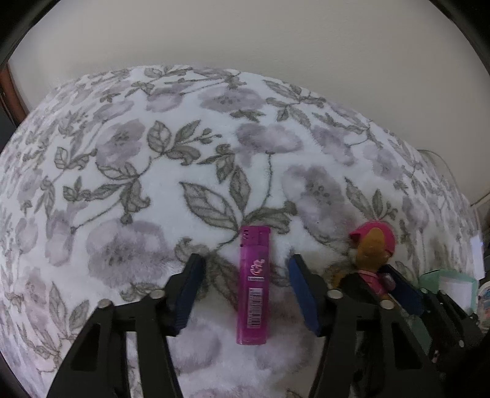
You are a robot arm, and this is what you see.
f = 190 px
To pick up the pink lighter at (253, 286), how wide is it across?
Answer:
~1.9 centimetres
Which of the blanket at (153, 184) and the pink lighter at (253, 286) is at the greater distance from the camera?
Answer:
the blanket
What is the Euclidean distance between the pink lighter at (253, 286) and the blanket at (153, 184)?
Answer:
~11.1 centimetres
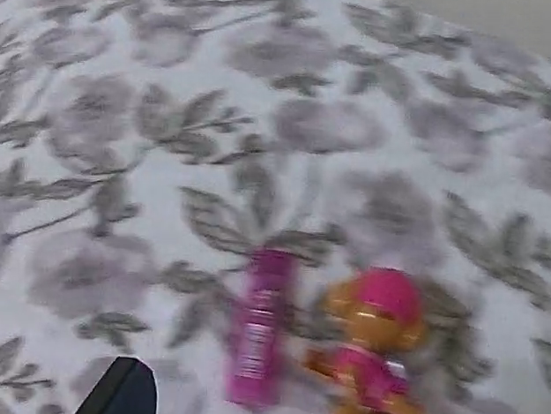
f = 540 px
To pick up the magenta tube at (261, 329), how wide is it across?
Answer:
~2.6 centimetres
What is the Euclidean distance between the pink-and-orange toy pup at (374, 347) and the magenta tube at (261, 329)?
Answer:
~5.5 centimetres
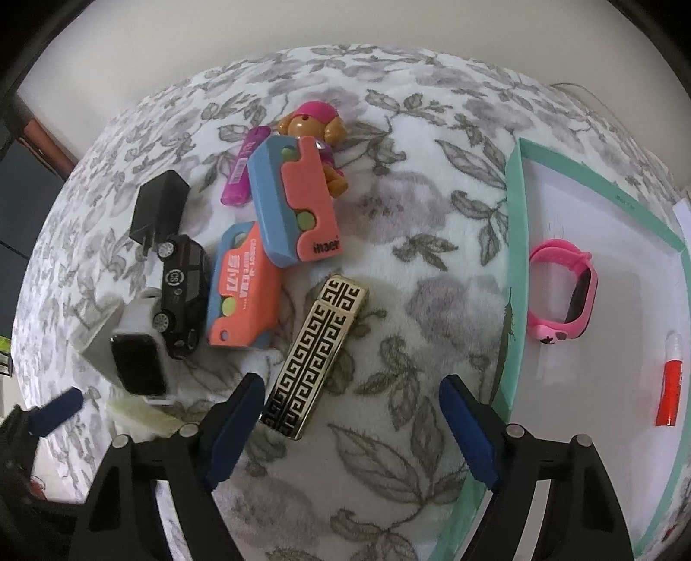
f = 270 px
To pick up the gold-and-black patterned box at (318, 356), how wide is it across?
Answer:
~2.1 centimetres
What is the Euclidean distance between the gold-and-black patterned box at (318, 356) and the green-rimmed white tray at (518, 242)?
Answer:
~11.4 centimetres
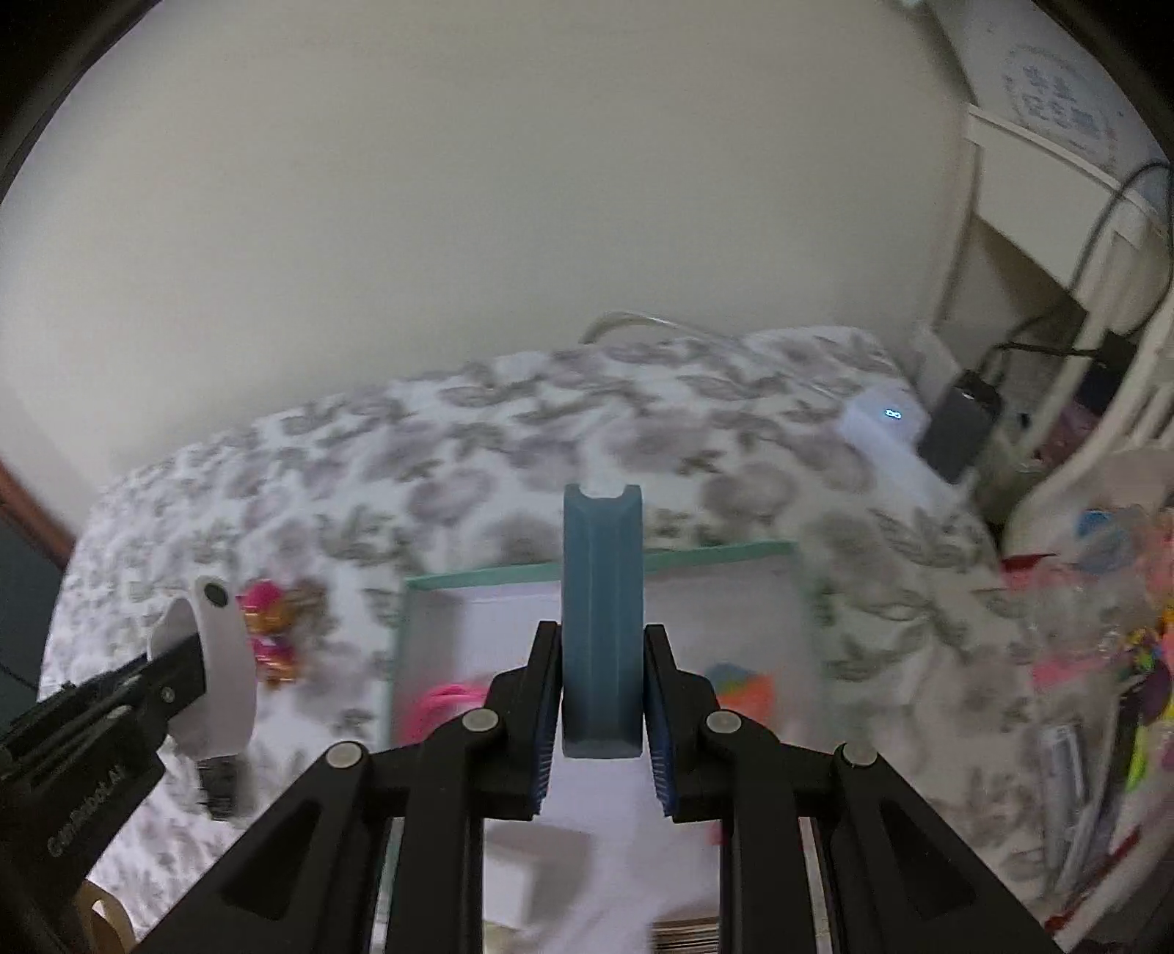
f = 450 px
To pick up the upright blue block at (602, 617), how wide is it across?
Answer:
~1.8 centimetres
What is the Euclidean distance between the grey-leaf patterned cover at (513, 440) and the upright blue block at (602, 617)?
Answer:
~26.7 centimetres
